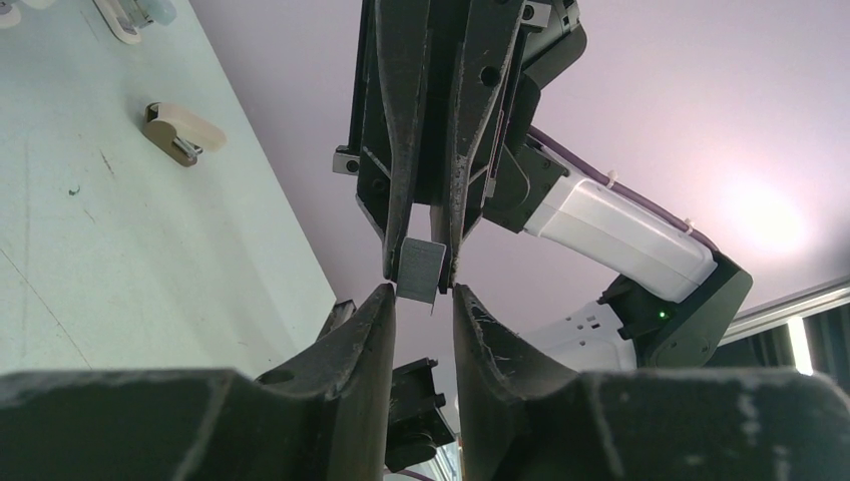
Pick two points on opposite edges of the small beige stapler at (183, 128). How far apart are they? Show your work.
True size ≈ 4.6 cm
Edge pixels: (167, 154), (193, 113)
Size in pixels = √((193 - 167)² + (154 - 113)²) = 49 px
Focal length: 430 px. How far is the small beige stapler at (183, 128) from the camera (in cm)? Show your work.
Distance from the camera = focal length × true size / size in pixels = 430 × 4.6 / 49 = 40.4 cm
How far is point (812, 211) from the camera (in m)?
0.69
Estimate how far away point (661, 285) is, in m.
0.37
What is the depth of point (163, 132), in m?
0.39
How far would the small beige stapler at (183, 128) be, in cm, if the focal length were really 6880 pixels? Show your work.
Distance from the camera = focal length × true size / size in pixels = 6880 × 4.6 / 49 = 645.9 cm
